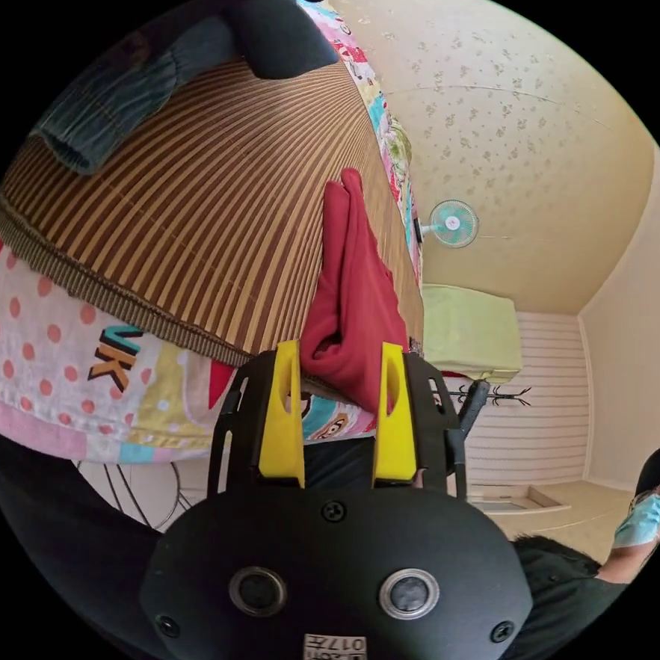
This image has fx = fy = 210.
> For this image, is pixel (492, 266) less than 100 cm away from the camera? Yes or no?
No
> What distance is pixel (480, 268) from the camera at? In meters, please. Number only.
2.053
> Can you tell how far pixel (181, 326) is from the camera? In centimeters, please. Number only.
12.5
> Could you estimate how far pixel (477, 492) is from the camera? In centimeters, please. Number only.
179.8
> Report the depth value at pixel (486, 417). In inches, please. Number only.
84.4
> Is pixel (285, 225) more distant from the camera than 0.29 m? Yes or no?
No
